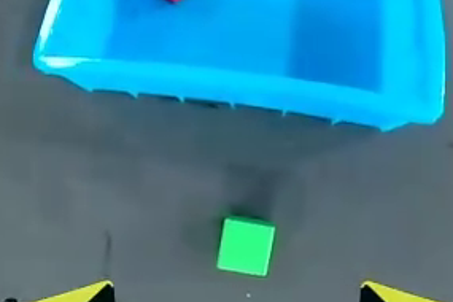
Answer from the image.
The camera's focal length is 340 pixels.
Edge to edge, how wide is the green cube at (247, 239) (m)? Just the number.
0.029
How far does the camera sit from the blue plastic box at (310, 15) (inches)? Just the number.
8.8
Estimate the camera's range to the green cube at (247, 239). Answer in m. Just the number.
0.190
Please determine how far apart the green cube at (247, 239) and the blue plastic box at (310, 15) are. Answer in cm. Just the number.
16.3
